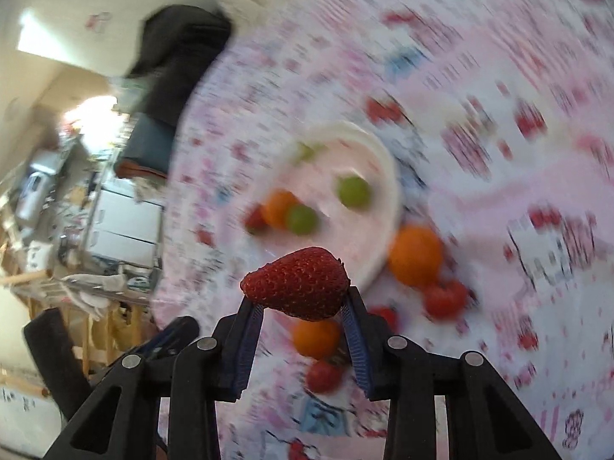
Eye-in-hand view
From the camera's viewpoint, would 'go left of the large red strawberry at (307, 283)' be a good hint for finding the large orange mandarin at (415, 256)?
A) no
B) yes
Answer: A
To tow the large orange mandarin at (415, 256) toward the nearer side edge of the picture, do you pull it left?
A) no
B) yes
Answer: A
